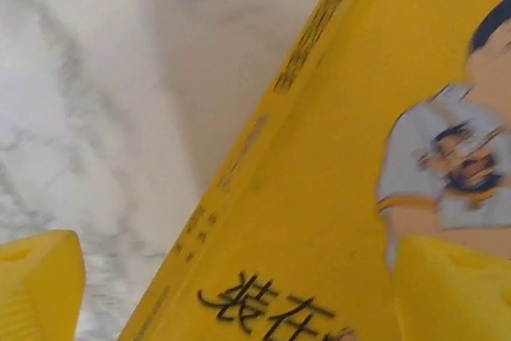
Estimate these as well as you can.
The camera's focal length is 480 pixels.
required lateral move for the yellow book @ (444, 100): right
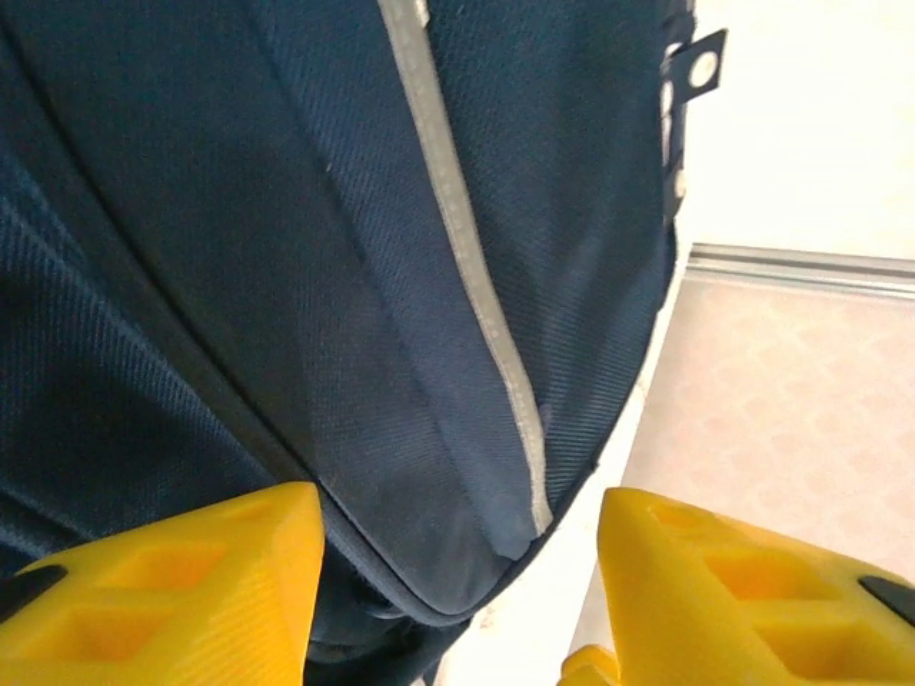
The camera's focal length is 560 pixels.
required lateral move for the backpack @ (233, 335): left
